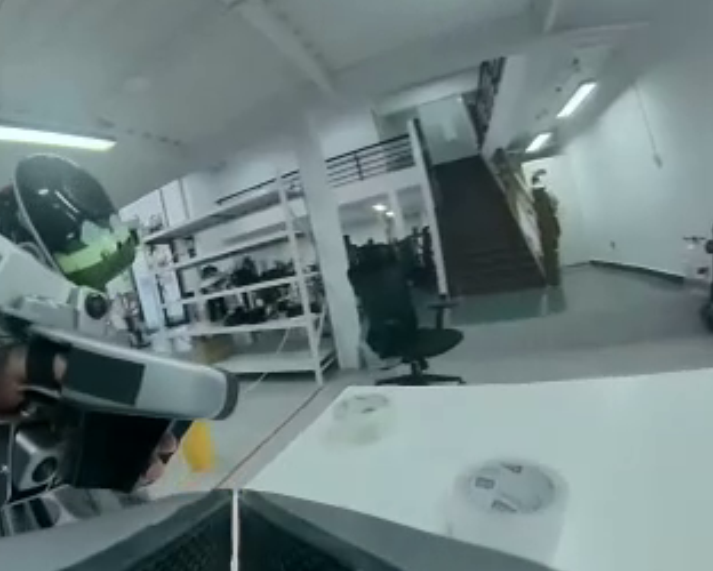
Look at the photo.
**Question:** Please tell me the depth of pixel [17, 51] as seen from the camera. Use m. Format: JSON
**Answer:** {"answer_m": 1.08}

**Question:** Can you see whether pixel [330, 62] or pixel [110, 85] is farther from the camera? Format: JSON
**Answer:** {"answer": "pixel [330, 62]"}

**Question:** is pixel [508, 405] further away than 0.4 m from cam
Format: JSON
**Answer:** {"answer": true}

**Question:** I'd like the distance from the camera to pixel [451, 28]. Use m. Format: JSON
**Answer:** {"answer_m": 2.47}

